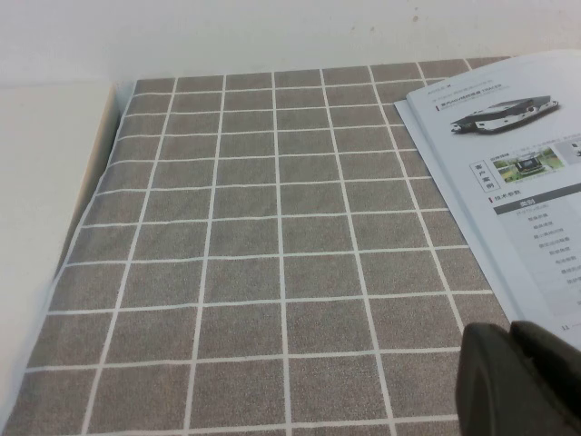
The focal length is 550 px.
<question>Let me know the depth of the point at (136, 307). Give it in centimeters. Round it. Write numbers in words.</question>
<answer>Thirty-three centimetres.</answer>
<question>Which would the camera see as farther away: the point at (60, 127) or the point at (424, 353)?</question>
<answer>The point at (60, 127).</answer>
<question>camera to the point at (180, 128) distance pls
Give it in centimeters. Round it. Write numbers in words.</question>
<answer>Forty-nine centimetres.</answer>
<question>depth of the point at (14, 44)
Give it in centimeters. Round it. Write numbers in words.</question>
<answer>Fifty-three centimetres.</answer>
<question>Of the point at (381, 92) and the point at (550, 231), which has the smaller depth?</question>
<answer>The point at (550, 231).</answer>
